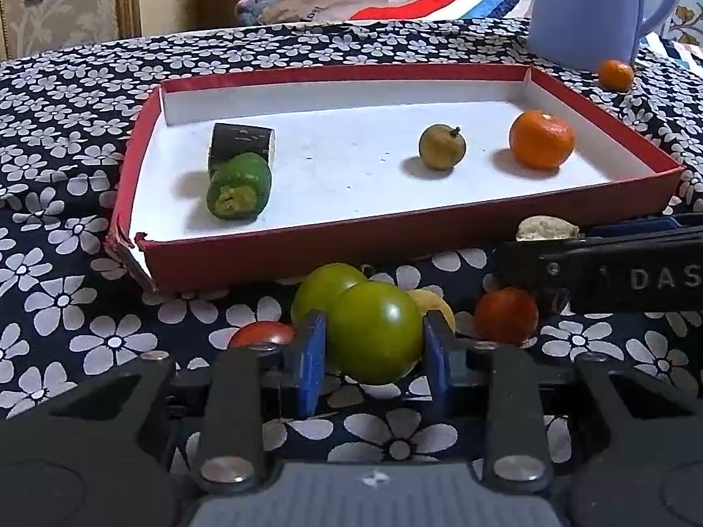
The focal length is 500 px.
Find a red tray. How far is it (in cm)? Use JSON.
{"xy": [354, 194], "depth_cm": 28.3}
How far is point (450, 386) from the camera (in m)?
0.099
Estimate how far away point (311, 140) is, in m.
0.337
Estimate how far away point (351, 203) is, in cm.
27.5
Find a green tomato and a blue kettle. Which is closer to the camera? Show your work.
Green tomato: pixel (373, 323), depth ≈ 14.3 cm
Blue kettle: pixel (587, 16), depth ≈ 55.8 cm
Compare the depths: 14.3 < 55.8
Closer: green tomato
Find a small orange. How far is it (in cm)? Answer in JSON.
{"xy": [539, 140], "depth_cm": 31.2}
